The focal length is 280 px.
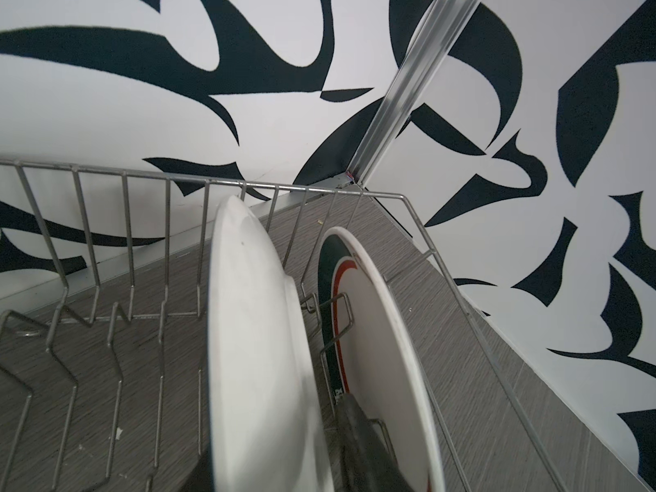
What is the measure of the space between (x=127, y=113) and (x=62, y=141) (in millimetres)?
45

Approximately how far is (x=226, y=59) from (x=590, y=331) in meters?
0.51

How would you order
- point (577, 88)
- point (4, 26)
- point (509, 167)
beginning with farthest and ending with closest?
point (509, 167) > point (577, 88) > point (4, 26)

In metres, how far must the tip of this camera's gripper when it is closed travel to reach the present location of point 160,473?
0.16

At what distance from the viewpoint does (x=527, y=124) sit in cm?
35.7

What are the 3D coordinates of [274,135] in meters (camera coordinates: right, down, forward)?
(-0.064, -0.118, 0.313)

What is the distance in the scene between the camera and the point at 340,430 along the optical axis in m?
0.09

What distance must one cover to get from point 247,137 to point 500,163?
0.32m

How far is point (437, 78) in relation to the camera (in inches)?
15.65

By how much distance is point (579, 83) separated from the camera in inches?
12.57

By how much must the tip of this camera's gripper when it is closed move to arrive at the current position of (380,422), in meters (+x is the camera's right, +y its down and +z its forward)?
(0.041, 0.043, 0.067)

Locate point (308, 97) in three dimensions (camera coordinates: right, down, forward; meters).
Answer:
(-0.024, -0.156, 0.310)

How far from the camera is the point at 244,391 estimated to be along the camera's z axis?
0.215 feet

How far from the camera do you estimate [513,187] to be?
386 mm

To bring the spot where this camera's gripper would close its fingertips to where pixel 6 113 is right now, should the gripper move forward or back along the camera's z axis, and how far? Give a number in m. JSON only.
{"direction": "forward", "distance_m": 0.046}

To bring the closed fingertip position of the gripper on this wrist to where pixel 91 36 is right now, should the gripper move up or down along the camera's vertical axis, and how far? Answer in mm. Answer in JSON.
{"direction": "up", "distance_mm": 167}

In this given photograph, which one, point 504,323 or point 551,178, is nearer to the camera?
point 551,178

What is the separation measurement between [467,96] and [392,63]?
105 mm

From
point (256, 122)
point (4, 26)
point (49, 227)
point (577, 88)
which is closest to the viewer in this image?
point (4, 26)

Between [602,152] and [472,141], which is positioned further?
[472,141]

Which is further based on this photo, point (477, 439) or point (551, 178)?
point (551, 178)

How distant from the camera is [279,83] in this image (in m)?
0.27

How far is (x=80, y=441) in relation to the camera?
0.537 ft

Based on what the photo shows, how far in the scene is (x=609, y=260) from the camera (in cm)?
35.2

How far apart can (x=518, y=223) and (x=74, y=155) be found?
0.48m

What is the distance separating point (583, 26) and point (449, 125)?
13.9 centimetres

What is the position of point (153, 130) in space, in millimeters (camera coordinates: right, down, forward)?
(-142, -87, 209)
